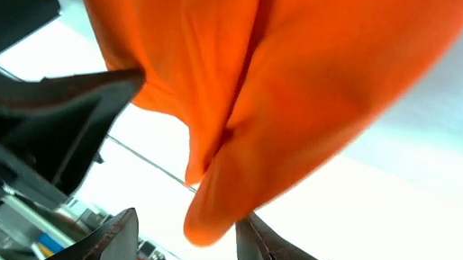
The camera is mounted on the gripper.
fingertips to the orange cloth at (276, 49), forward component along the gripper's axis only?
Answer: 3.4 centimetres.
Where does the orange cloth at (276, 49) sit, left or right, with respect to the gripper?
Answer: Right.
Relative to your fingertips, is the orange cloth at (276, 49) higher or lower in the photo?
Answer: Higher.
